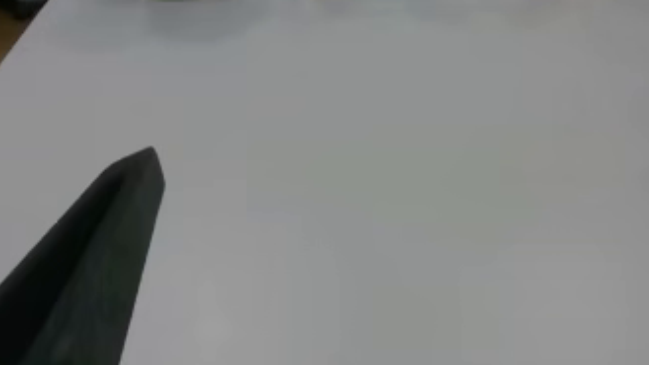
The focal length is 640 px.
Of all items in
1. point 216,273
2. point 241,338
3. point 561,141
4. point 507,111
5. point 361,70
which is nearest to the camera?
point 241,338

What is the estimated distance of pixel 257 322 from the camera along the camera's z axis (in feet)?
0.89

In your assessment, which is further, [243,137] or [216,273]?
[243,137]

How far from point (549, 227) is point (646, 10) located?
24.0cm

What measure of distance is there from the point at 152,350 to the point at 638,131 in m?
0.28

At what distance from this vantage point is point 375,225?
1.008 ft

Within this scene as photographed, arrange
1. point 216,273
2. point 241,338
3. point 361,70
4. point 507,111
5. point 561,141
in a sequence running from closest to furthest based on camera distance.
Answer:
1. point 241,338
2. point 216,273
3. point 561,141
4. point 507,111
5. point 361,70

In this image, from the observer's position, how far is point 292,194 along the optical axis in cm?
32.8

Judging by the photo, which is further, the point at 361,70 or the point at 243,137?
the point at 361,70

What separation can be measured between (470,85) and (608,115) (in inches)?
3.26

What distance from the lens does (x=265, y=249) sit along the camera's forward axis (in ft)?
0.99

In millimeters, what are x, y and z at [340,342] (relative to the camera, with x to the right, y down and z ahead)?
(7, 66, 261)

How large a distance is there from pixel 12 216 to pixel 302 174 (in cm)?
14.7

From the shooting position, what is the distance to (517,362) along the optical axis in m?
0.25

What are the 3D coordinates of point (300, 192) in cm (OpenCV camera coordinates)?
(-1.1, 0.5, 32.9)

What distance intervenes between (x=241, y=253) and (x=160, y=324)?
49 millimetres

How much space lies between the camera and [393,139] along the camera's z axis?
35.6 cm

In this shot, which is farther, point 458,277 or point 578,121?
point 578,121

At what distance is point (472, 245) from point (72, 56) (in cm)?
30.4

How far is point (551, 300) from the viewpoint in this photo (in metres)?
0.27

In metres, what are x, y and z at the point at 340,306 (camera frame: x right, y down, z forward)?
(0.007, 0.054, 0.274)

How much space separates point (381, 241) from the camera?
0.982 feet

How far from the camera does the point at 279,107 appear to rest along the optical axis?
38.4 cm
